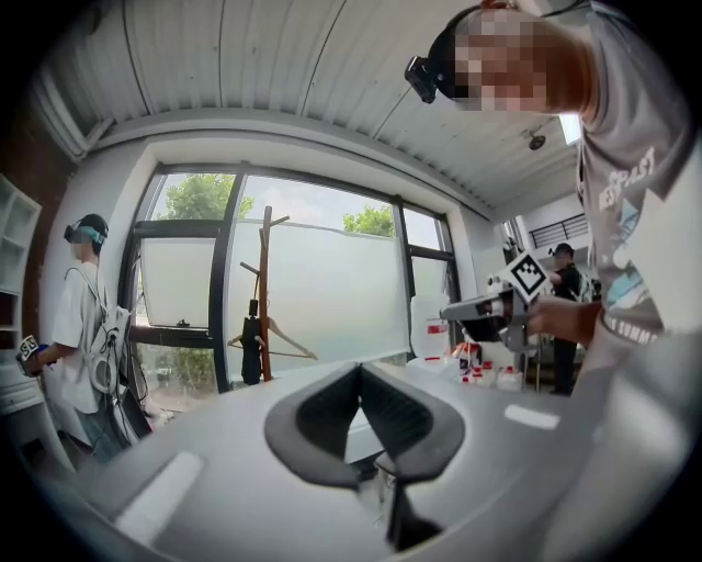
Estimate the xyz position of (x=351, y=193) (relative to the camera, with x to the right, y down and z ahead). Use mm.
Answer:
(-23, -970, 1708)

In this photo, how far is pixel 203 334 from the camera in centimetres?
89.9

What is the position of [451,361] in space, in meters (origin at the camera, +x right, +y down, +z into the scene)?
(0.682, 0.562, 0.995)

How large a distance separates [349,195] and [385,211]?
0.472m

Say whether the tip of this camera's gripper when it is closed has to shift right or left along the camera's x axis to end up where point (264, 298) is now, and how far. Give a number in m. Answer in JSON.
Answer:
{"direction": "left", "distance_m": 0.363}

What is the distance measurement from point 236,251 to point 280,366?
97.5 centimetres

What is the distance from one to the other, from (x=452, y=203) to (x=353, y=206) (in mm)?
1396

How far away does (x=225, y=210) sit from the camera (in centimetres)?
106.0

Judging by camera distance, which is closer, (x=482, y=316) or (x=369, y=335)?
(x=482, y=316)

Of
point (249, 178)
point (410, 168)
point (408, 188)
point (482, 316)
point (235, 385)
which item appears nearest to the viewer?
point (482, 316)

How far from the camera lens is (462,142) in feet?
4.153

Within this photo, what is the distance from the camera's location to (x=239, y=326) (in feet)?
3.581

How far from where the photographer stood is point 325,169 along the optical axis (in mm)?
1430

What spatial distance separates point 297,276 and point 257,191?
2.959 feet

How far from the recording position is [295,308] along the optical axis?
1285 millimetres

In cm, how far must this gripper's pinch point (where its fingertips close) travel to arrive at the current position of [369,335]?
147.3

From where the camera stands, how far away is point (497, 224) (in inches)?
98.03

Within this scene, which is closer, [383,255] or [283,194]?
[283,194]

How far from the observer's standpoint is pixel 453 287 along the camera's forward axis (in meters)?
2.079

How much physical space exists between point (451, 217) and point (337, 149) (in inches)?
71.12

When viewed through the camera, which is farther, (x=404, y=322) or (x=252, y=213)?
(x=404, y=322)

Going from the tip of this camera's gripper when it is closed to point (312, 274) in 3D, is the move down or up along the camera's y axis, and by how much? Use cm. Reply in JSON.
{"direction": "up", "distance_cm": 10.7}

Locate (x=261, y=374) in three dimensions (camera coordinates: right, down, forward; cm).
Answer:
(-36.7, 37.4, 56.1)

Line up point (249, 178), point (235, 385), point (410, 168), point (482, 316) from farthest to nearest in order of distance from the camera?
1. point (410, 168)
2. point (249, 178)
3. point (235, 385)
4. point (482, 316)

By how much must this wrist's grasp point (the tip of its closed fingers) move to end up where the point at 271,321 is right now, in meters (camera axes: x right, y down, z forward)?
(-0.342, 0.109, 0.515)

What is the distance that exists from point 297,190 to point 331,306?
117.4 cm

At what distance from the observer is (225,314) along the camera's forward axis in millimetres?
1026
